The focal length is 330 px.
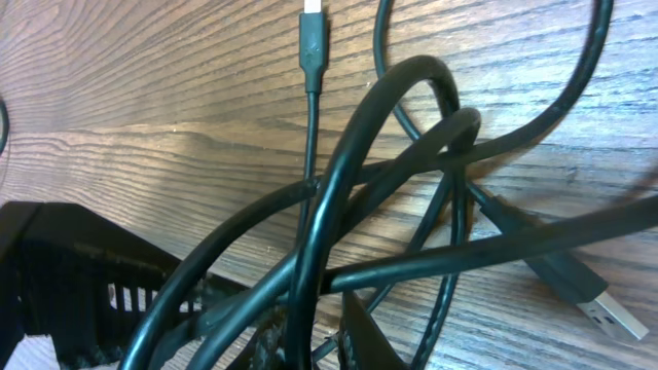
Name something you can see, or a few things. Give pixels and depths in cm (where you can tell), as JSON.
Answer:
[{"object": "cables", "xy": [339, 206]}, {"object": "white-tipped plug", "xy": [311, 30], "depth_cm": 14.8}]

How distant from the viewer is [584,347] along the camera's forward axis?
9.9 centimetres

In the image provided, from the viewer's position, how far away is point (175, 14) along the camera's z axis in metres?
0.214

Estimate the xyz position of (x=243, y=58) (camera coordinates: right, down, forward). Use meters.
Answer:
(-0.045, -0.068, 0.179)

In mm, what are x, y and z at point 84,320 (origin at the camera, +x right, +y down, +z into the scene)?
(-79, 45, 108)

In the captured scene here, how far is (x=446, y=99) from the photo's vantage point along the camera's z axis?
0.332 ft

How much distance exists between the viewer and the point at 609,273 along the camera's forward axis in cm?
9.6

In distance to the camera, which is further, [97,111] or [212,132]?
[97,111]

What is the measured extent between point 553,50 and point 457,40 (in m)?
0.031

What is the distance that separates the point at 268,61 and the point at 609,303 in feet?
0.541

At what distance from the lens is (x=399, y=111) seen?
0.129 m

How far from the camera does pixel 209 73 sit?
19.5 centimetres

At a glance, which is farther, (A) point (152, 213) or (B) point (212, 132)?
(A) point (152, 213)

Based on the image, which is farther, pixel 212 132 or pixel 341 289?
pixel 212 132

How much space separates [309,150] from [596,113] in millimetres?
103

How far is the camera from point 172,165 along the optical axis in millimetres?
213

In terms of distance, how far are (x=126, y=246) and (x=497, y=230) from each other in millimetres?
123

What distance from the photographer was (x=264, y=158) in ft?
0.557
